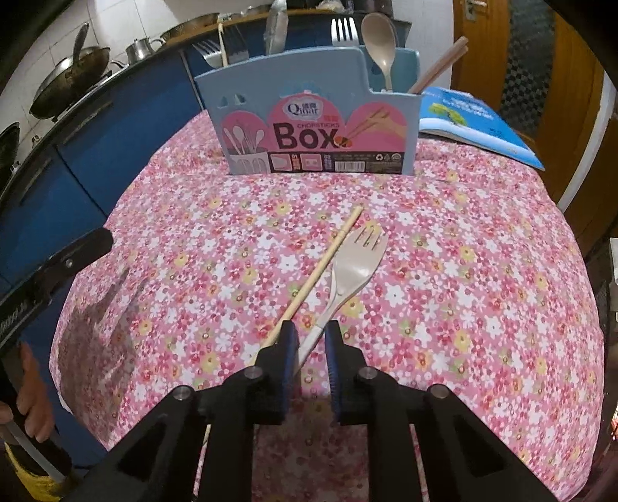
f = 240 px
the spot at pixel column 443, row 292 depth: 126 millimetres
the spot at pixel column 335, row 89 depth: 136 millimetres
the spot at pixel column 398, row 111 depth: 143 millimetres
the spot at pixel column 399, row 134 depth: 160 millimetres
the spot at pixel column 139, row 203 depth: 236 millimetres
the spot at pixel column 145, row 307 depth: 152 millimetres
